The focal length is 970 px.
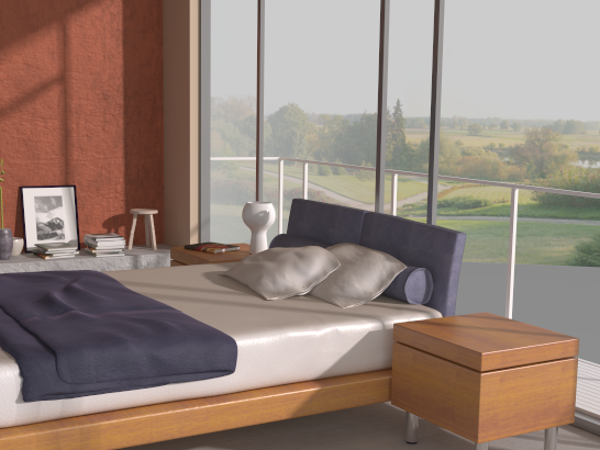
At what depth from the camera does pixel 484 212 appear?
24.8 meters

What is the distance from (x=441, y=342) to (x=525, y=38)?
2120 cm

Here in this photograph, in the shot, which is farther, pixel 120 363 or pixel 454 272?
pixel 454 272

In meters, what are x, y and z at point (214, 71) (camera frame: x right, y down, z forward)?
(-2.18, -3.95, 25.53)

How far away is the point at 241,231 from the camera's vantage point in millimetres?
25892

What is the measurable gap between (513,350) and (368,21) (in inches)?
846

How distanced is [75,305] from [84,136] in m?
4.18

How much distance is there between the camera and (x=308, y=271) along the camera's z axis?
200 inches

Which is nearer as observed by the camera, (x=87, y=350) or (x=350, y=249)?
(x=87, y=350)

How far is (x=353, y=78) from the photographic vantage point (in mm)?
24935

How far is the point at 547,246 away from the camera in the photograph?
24564mm

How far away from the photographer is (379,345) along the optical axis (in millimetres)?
4540

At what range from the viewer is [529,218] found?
80.6 feet

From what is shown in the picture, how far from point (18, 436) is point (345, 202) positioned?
71.6 feet

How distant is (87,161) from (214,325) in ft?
14.9

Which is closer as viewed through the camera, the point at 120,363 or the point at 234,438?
the point at 120,363

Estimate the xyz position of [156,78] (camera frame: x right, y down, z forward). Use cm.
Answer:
(-126, -129, 879)

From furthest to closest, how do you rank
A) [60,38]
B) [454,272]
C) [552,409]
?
1. [60,38]
2. [454,272]
3. [552,409]

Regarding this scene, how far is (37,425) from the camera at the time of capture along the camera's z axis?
378 cm

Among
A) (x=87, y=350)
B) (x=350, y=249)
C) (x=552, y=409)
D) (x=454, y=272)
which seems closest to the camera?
(x=87, y=350)

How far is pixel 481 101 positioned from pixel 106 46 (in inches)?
676

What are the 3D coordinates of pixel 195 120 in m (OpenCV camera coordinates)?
(-0.88, -0.89, 8.38)

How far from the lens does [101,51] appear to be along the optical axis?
27.9ft
